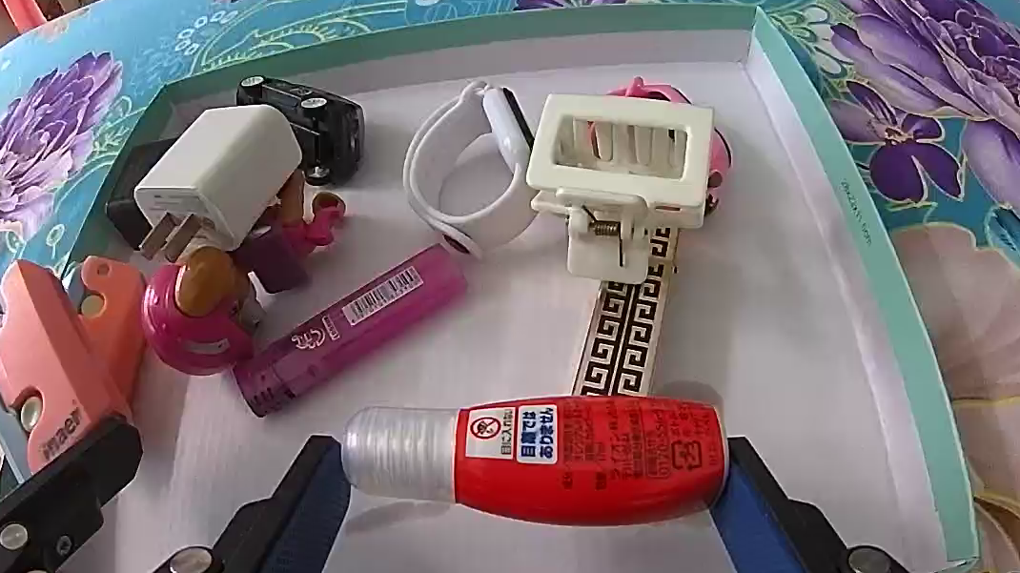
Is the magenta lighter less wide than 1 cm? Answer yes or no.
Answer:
no
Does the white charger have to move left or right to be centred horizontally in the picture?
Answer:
right
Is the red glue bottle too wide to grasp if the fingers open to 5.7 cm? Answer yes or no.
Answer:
no
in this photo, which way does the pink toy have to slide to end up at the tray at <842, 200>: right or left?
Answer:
right
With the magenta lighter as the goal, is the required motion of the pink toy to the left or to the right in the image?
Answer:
right
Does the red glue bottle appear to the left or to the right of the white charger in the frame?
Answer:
right
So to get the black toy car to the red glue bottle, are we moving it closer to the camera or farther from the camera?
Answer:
closer
